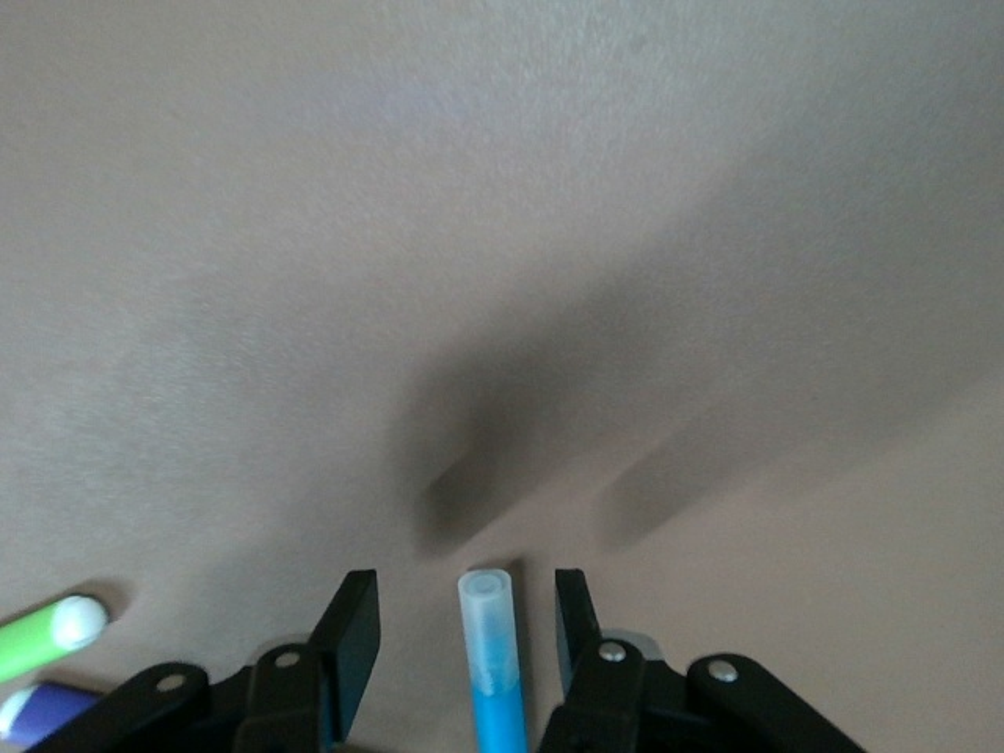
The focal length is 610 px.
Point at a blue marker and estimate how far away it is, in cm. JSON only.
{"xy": [493, 659], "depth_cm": 18.1}
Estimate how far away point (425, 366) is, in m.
0.162
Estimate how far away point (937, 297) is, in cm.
16.0
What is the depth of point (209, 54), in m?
0.138
